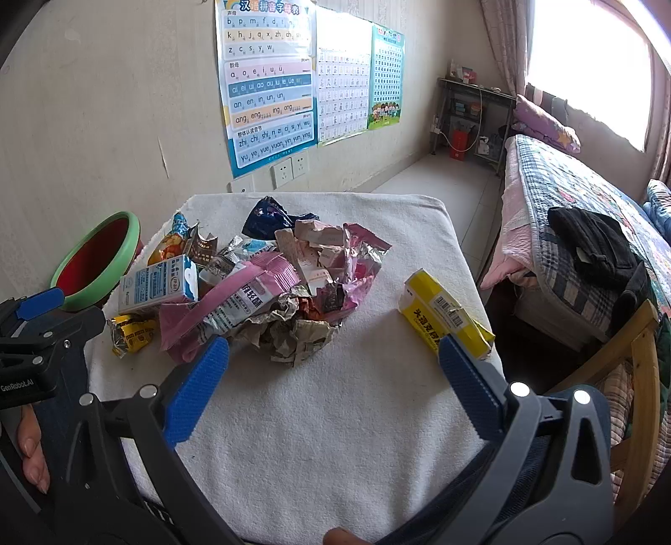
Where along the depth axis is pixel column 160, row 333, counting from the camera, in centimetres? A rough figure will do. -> 25cm.
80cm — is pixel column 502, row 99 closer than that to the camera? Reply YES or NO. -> NO.
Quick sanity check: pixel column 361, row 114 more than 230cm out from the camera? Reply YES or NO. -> NO.
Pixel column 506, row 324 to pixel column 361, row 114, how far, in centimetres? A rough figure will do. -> 106cm.
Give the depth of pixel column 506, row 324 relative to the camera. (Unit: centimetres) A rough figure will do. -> 40cm.
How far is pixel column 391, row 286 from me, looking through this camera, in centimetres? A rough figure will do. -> 32cm.
